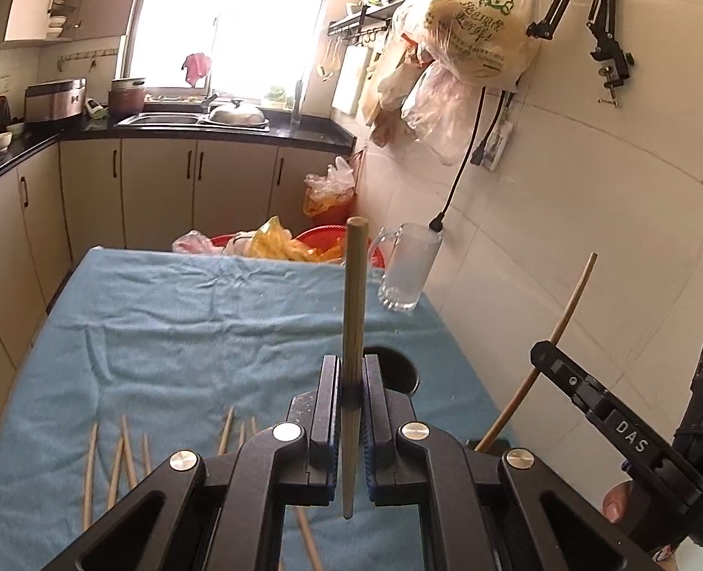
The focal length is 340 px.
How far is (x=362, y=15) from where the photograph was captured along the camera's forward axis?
1065 mm

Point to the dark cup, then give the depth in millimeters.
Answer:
(398, 371), 388 millimeters

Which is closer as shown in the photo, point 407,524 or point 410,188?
point 407,524

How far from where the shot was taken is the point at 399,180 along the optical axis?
41.70 inches

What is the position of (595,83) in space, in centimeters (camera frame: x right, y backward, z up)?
(41.9, -38.2, 34.2)

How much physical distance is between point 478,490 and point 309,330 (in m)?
0.477

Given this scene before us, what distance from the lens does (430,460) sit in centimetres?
6.8

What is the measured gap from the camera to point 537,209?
0.554 metres

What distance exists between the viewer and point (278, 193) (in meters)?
1.510

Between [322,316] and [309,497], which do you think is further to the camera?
[322,316]

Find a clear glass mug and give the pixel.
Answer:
(409, 269)

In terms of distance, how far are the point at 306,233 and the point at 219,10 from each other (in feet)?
5.129

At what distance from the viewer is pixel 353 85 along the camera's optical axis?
1424mm

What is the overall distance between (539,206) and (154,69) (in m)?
2.096

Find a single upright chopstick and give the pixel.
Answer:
(354, 308)

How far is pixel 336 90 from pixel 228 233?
97.1 centimetres

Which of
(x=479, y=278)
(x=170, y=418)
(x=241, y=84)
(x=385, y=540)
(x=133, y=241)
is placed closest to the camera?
(x=385, y=540)

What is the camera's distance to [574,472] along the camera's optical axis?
1.371ft

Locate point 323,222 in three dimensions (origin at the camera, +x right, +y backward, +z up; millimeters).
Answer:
(-120, -1416, 267)

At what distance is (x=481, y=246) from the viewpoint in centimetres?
70.2
